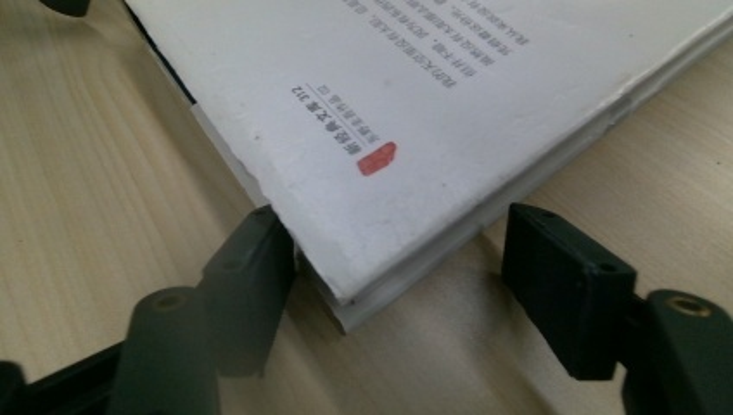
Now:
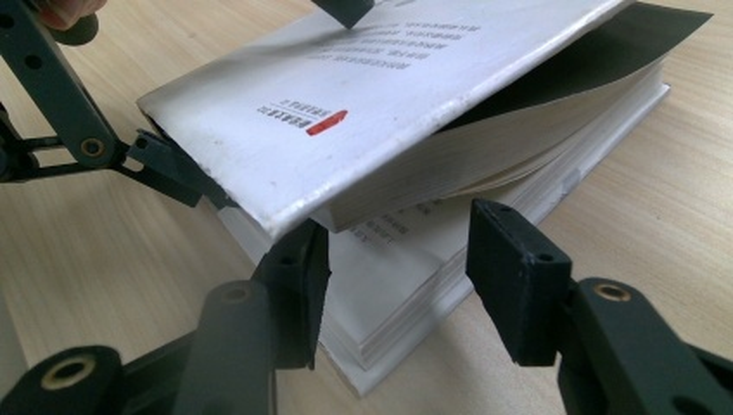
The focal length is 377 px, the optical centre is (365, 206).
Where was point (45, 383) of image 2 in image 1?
on the gripper
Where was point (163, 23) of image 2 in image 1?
out of view
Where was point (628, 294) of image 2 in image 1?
on the gripper
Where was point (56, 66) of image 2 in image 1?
moved
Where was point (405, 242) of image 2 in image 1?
hidden
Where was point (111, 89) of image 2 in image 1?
out of view
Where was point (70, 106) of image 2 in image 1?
moved
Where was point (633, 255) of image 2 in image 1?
[683, 201]
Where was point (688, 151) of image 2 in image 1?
out of view
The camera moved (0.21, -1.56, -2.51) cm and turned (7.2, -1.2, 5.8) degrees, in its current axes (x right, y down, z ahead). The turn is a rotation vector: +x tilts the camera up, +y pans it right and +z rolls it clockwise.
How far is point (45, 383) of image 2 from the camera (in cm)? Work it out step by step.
Match in image 1: it moves with the camera, so can't triangulate
Depth by eye ≈ 4.7 cm
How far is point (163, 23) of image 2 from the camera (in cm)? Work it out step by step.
Match in image 1: out of view, so can't triangulate
Depth by eye ≈ 27.1 cm
